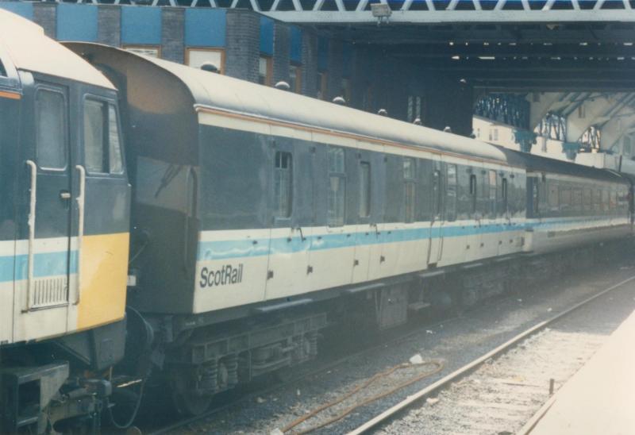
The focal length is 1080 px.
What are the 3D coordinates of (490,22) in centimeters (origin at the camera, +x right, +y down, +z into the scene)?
(473, -534, 2959)

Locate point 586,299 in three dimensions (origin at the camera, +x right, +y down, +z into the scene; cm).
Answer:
(610, 187, 2452)

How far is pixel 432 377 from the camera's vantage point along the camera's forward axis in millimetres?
13562

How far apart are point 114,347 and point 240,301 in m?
2.24

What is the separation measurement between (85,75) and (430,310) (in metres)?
12.7

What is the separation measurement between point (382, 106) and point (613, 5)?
10.0 metres

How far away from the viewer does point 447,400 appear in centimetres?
1212

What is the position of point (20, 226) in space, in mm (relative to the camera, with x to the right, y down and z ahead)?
(-2014, 62, 7312)

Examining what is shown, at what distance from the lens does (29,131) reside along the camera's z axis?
24.4 ft

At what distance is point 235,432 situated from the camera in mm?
10273

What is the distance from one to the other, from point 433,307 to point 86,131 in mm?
12316

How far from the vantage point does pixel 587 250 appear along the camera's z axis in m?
35.6

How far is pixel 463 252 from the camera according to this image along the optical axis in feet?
63.9

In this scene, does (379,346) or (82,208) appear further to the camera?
(379,346)

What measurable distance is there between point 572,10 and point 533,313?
11013 mm

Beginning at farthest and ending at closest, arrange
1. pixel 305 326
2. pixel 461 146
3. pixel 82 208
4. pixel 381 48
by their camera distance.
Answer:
pixel 381 48, pixel 461 146, pixel 305 326, pixel 82 208

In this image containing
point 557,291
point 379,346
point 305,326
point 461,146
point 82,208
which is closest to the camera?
point 82,208

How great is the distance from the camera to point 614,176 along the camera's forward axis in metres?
38.7

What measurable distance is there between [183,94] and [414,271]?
7.81 meters

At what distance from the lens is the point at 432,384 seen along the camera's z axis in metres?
12.6

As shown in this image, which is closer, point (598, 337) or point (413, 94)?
point (598, 337)

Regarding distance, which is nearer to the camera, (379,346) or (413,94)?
(379,346)

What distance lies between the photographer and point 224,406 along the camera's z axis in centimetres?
1133
